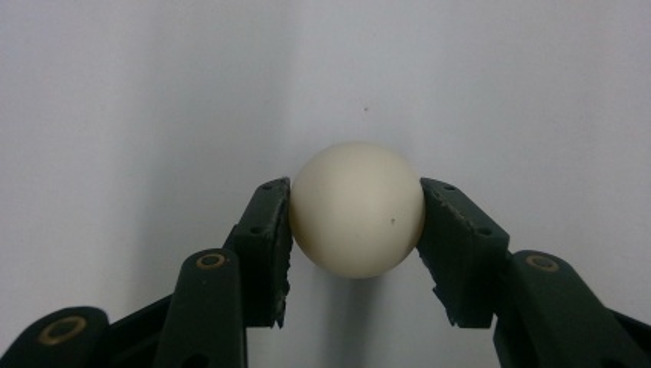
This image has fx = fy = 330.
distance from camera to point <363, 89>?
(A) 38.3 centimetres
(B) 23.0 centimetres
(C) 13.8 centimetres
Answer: C
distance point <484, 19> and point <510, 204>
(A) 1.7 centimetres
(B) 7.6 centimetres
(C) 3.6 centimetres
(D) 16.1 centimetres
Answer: B
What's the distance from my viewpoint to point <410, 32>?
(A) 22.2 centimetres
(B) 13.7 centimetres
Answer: B
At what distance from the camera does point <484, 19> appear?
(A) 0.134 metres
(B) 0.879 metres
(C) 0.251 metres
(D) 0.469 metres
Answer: A
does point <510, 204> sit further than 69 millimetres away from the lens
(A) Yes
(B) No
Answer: A
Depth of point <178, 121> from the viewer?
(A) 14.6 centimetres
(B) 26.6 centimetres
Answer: A
